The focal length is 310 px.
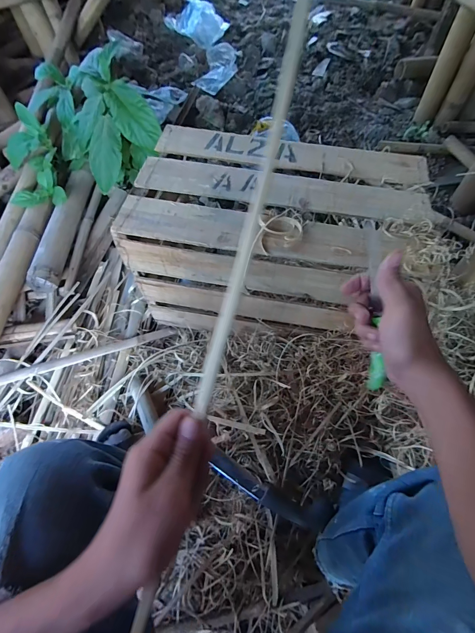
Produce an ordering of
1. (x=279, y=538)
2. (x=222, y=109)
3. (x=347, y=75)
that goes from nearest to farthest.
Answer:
(x=279, y=538), (x=222, y=109), (x=347, y=75)

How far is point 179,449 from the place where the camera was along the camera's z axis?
0.235 m

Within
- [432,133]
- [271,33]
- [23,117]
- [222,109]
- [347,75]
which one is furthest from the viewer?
[271,33]

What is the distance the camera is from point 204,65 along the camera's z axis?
4.940 ft

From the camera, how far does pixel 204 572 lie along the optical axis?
1.950ft

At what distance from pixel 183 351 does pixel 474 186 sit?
111.6 cm

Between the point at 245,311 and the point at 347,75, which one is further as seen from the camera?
the point at 347,75

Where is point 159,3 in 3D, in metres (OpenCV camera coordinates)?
(-0.475, -1.903, 1.859)

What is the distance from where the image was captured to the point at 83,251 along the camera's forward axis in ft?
3.105

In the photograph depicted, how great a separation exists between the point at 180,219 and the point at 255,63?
1494 mm

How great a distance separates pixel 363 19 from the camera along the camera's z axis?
5.942ft

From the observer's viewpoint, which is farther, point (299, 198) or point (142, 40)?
point (142, 40)

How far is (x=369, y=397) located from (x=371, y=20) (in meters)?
2.292

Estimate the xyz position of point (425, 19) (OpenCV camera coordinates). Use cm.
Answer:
(102.1, -161.3, 166.2)

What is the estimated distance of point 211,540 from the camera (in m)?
0.616

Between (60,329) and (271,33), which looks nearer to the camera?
(60,329)

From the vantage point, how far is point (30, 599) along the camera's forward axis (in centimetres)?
21.3

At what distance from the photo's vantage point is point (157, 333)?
85.5cm

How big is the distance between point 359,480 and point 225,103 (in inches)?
59.78

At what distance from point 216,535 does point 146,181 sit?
0.733 meters

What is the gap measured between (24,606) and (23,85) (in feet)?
6.226

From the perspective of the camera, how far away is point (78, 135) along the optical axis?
3.277 feet

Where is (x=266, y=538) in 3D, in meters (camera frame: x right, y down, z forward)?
(0.058, 0.446, 0.615)
